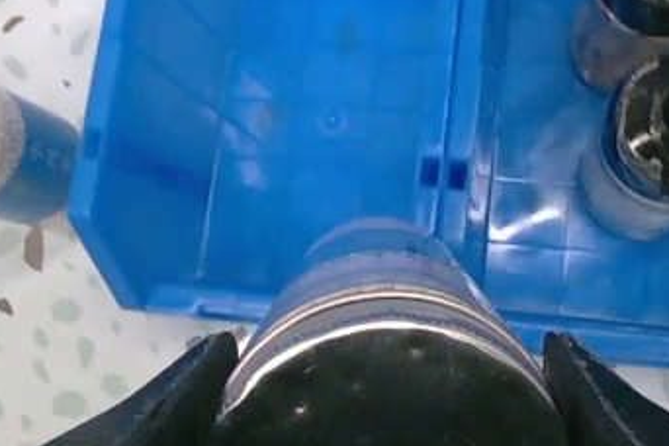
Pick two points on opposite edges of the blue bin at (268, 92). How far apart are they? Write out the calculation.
Real size ≈ 14.6 cm
Opposite edges: (105, 23), (451, 60)
Size in the image = √((451 − 105)² + (60 − 23)²) = 348 px
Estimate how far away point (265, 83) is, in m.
0.423
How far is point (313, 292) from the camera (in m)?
0.129
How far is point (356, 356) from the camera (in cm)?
10.1
